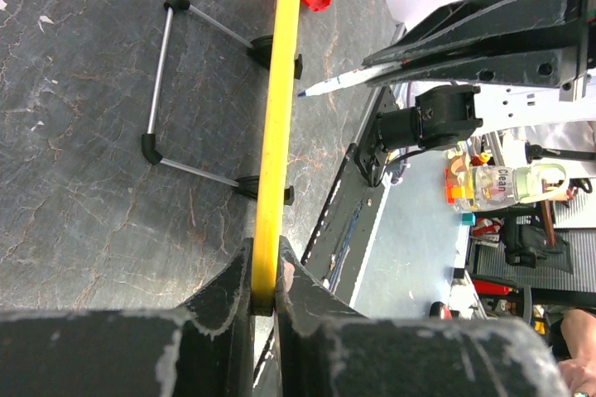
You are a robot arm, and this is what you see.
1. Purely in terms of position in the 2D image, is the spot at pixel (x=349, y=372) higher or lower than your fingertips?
lower
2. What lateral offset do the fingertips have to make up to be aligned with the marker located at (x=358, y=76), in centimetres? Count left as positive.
-7.2
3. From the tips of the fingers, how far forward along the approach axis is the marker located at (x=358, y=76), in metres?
0.163
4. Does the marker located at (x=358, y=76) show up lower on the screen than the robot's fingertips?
no
